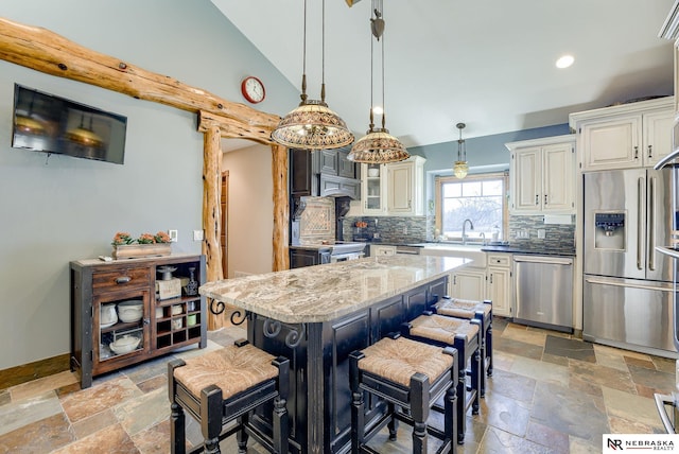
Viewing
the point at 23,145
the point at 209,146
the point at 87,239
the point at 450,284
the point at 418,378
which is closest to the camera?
the point at 418,378

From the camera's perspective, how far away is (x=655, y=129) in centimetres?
308

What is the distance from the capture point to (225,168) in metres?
5.80

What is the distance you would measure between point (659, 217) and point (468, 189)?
2.40 metres

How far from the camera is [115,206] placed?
2910mm

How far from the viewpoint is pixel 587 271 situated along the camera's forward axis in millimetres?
3385

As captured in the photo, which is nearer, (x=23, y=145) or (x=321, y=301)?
(x=321, y=301)

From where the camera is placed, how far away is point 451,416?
1621mm

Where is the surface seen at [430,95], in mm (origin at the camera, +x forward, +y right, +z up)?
(4059, 1215, 1755)

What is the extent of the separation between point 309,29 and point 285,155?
1.63 meters

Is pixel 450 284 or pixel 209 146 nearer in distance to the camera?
pixel 209 146

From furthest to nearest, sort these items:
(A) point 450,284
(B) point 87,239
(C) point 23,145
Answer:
(A) point 450,284
(B) point 87,239
(C) point 23,145

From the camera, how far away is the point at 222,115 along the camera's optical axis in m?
3.63

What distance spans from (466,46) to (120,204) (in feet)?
12.7

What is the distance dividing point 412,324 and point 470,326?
14.7 inches

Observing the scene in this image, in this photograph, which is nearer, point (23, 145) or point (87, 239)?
point (23, 145)

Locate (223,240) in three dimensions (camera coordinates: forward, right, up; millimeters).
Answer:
(5828, -2234, -255)

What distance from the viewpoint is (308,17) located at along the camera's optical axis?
336 cm

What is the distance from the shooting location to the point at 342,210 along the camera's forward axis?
18.7 feet

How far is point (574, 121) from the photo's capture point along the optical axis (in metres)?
3.53

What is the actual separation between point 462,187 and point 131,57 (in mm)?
4773

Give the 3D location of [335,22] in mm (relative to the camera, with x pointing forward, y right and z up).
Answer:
(3367, -41, 2269)

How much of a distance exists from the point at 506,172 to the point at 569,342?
2.52 meters
